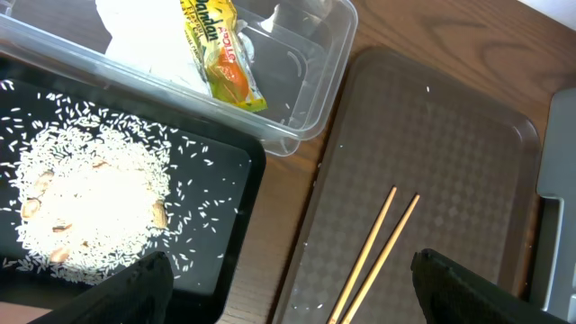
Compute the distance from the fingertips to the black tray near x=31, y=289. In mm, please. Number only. 297
